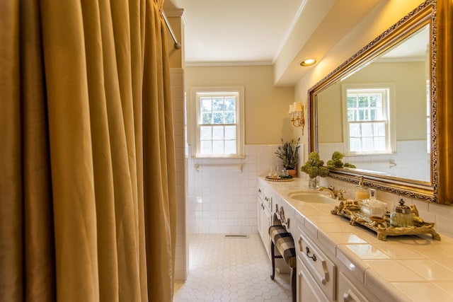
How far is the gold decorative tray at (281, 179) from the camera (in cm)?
256.1
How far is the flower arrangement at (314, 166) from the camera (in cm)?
195.1
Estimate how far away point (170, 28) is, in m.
1.866
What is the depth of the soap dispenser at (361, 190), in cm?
128.3
